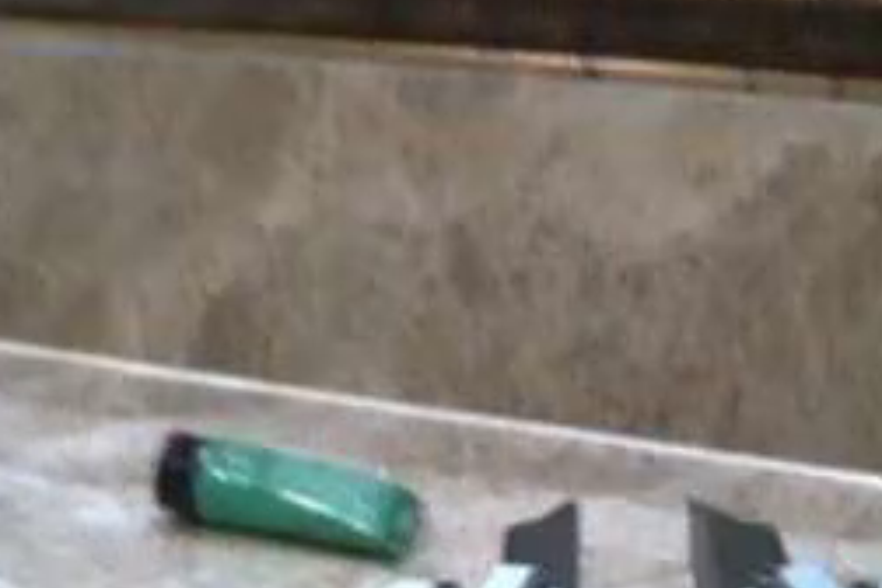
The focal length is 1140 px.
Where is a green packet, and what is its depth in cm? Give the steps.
Location: (285, 498)
Endpoints: (157, 471), (422, 521)
Span in the image = sqrt((422 - 157)**2 + (521 - 471)**2) = 270 px
True span ~ 10.2 cm
Distance from the camera = focal length * true span / span in the image = 1140 * 10.2 / 270 = 43.1 cm
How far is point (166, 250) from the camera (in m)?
0.57
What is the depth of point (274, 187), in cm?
54.7
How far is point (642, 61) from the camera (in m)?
0.50
